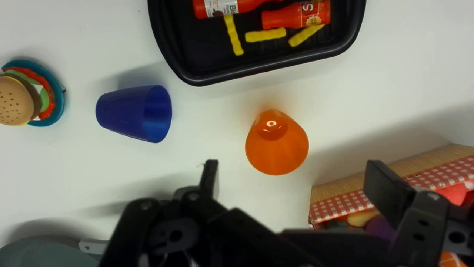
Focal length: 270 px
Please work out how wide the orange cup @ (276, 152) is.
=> About 8.0 cm, judging by the image.
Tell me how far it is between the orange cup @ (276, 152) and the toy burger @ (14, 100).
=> Close to 33.4 cm.
